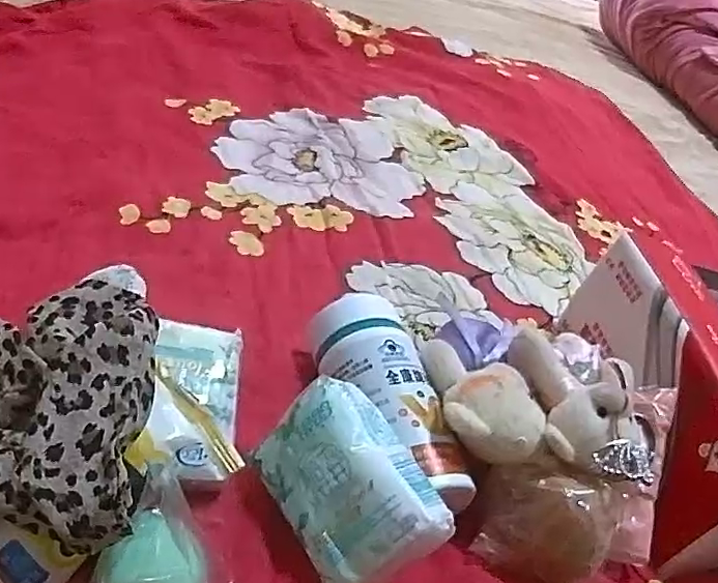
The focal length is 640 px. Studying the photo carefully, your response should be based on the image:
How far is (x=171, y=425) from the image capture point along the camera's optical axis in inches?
8.82

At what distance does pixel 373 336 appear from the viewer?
29.8 cm

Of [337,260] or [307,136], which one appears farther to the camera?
[307,136]

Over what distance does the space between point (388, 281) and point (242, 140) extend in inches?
7.19

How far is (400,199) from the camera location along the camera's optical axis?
48.1 centimetres

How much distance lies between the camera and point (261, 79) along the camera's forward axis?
583 mm

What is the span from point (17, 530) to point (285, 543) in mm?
109

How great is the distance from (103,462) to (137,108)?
0.387 metres

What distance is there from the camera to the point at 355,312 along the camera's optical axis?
1.011 ft

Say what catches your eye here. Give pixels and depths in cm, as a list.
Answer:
- wipes pack (346, 486): 23.1 cm
- red flowered blanket (83, 169): 40.7 cm
- leopard-print cloth (41, 424): 18.4 cm
- white bottle (383, 367): 28.6 cm

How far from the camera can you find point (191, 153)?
45.7 centimetres

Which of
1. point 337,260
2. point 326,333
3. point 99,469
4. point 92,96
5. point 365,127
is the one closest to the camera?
point 99,469

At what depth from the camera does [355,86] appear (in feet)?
2.006

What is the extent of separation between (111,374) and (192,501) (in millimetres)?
80

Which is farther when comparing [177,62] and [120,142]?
[177,62]

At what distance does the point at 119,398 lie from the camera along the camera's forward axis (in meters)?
0.191

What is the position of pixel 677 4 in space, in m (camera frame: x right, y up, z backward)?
(0.619, 0.572, -1.026)

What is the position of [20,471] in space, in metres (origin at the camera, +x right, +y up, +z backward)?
(-0.107, -0.054, -0.176)
